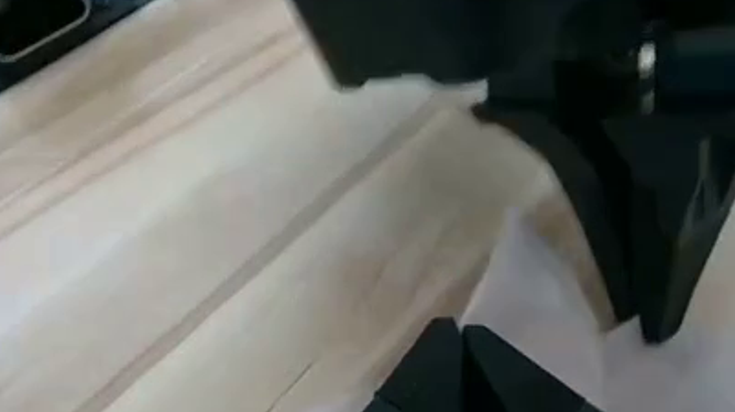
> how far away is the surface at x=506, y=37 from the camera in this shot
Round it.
8 centimetres
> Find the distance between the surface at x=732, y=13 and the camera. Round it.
11 centimetres
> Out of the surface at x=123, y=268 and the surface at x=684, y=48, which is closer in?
The surface at x=684, y=48
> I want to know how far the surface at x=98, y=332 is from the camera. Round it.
18 centimetres
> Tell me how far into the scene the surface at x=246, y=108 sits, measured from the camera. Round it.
23 centimetres
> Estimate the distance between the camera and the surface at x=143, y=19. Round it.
27 centimetres
